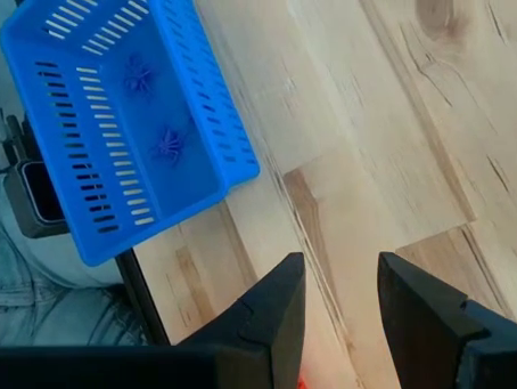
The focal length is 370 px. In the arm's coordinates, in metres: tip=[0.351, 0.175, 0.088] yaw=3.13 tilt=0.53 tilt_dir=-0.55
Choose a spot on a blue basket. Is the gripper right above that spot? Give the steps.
Blue basket: at (126, 113)
Where the gripper would land: (411, 224)
Error right in the picture: about -0.197 m
Error up in the picture: about 0.067 m
Picture right, in the arm's axes = (cos(yaw), sin(yaw)) = (cos(3.13), sin(3.13)) = (-1.000, 0.012)
Picture up, in the arm's axes = (-sin(yaw), cos(yaw)) = (-0.012, -1.000)
Move = error right * picture right + error up * picture up = -0.197 * (-1.000, 0.012) + 0.067 * (-0.012, -1.000) = (0.196, -0.069) m
New position = tip + move = (0.351, 0.175) + (0.196, -0.069) = (0.547, 0.106) m
Length of the move = sqrt(0.196^2 + (-0.069)^2) = 0.208 m
Lined up (within 0.02 m)? 0.208 >= 0.02, so no
